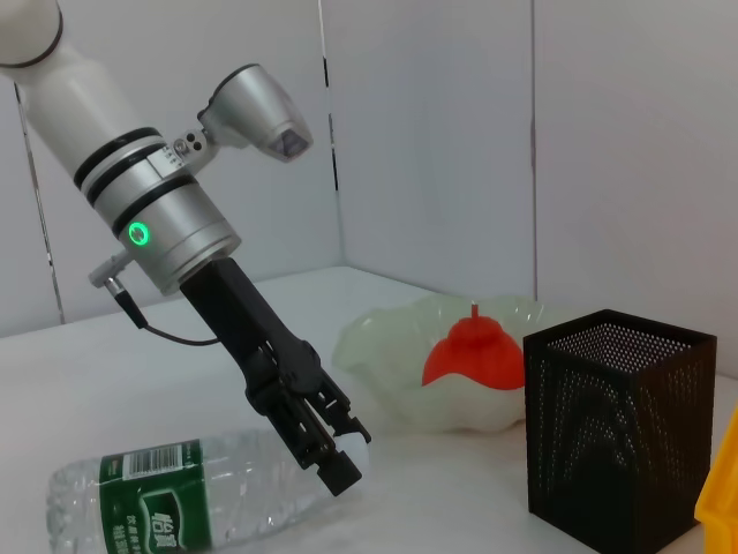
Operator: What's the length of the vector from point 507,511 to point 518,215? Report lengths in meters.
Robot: Roughly 0.396 meters in a straight line.
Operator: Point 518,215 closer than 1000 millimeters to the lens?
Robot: yes
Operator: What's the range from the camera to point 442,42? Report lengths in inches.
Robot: I'd estimate 31.4 inches.
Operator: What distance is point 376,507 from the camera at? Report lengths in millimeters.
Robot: Its depth is about 435 millimeters.
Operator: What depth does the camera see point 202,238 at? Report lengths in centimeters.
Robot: It's roughly 38.7 centimeters from the lens.
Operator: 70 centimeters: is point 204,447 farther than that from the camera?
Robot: no
